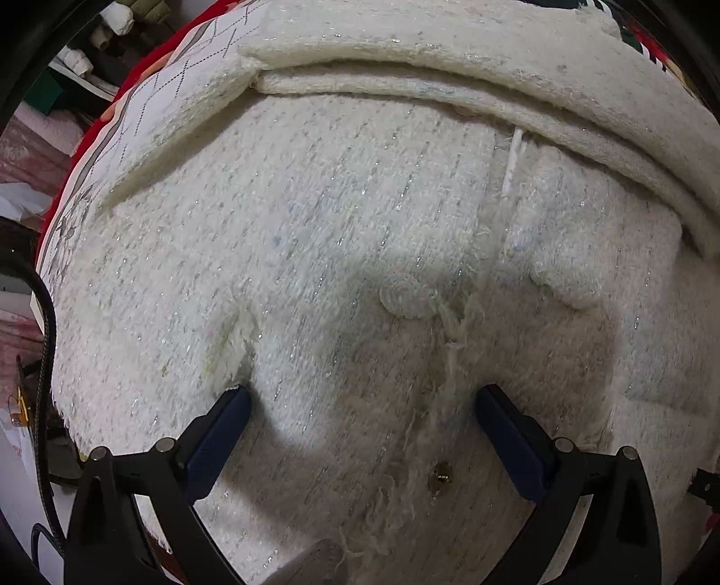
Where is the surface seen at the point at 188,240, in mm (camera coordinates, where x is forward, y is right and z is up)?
(119, -88, 34)

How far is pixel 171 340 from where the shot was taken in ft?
0.360

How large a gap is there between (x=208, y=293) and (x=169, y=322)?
0.092 feet

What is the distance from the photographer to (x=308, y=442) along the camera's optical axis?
0.321ft

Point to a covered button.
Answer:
[407,295]

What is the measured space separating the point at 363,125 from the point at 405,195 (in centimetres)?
4.9

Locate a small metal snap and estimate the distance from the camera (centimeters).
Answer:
(441, 475), 9.3 centimeters

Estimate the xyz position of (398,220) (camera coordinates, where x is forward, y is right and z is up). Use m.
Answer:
(0.107, 0.015, 0.035)

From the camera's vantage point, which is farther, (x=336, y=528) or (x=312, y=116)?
(x=312, y=116)

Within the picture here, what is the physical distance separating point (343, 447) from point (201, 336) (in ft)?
0.253

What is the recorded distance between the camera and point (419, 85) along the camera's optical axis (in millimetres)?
104

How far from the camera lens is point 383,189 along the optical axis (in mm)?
109

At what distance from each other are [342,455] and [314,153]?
13.4 centimetres

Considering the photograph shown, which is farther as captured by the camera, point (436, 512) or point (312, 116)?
point (312, 116)

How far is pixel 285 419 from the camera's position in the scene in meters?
0.100

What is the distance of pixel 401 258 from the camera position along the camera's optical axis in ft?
0.346

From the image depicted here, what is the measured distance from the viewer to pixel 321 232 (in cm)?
10.8

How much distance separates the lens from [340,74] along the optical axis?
11.1 centimetres

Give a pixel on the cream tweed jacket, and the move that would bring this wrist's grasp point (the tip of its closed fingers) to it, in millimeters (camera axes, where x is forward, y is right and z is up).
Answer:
(342, 234), offset (-22, -7, 64)

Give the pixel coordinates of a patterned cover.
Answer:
(149, 108)
